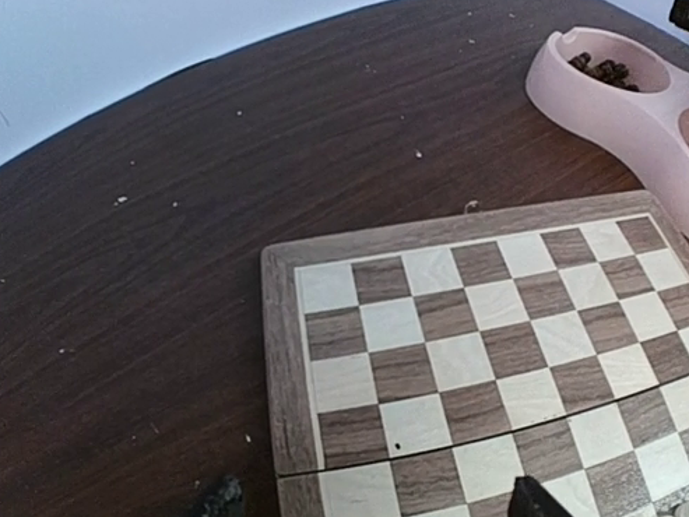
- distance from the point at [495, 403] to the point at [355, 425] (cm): 7.1
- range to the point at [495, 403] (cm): 22.0
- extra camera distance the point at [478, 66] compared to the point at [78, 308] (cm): 15.3
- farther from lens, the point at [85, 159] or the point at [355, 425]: point at [85, 159]
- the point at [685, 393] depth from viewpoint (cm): 20.7
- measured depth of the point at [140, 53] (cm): 48.0
